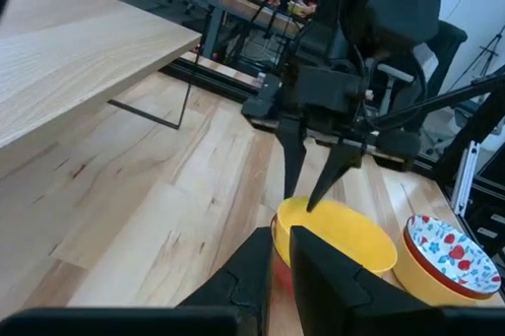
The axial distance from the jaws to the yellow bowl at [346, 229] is 21.7 cm.
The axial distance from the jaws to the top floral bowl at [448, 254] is 28.5 cm.
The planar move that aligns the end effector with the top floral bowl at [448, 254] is 25.1 cm to the right and 18.0 cm down.
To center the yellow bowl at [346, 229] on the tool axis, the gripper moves 8.9 cm to the right and 10.8 cm down.
